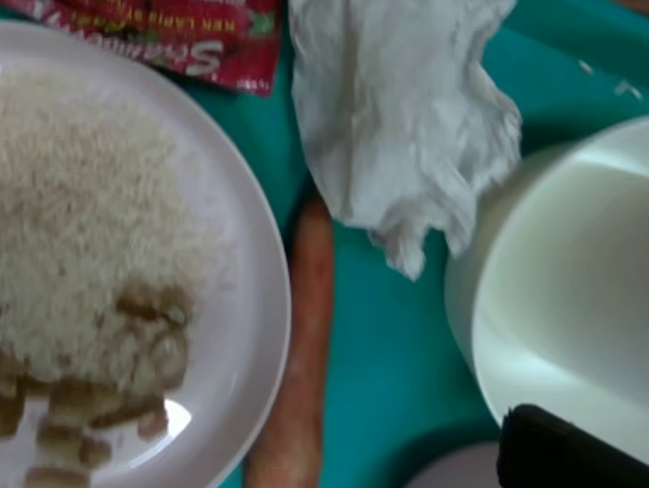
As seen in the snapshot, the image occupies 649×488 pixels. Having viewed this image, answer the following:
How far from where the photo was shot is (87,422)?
0.637 feet

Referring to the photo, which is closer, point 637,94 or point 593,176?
point 593,176

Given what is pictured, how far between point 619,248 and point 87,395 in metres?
0.174

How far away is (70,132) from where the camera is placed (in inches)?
6.80

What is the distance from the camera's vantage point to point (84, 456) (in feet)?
0.653

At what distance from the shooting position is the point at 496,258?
17.9cm

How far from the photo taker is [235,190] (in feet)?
0.606

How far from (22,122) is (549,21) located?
182 millimetres

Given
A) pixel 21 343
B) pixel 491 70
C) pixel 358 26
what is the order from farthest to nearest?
pixel 491 70 > pixel 21 343 > pixel 358 26

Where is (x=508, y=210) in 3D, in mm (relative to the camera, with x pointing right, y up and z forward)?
(53, 10, 172)

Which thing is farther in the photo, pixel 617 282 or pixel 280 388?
pixel 280 388

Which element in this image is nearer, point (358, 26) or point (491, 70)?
point (358, 26)

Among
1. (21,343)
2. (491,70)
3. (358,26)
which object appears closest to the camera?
(358,26)

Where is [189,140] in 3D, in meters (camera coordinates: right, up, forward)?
(-0.046, 0.035, 0.181)

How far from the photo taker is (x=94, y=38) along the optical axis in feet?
0.497

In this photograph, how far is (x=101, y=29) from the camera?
15.3cm

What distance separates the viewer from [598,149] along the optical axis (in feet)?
0.575

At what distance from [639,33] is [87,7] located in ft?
0.599

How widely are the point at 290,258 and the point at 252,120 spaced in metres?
0.050

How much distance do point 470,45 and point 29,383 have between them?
0.596 feet

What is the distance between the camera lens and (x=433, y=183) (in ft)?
0.561

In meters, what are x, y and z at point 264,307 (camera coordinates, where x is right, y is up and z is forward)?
(-0.022, -0.022, 0.195)

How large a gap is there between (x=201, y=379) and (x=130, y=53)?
11.6cm
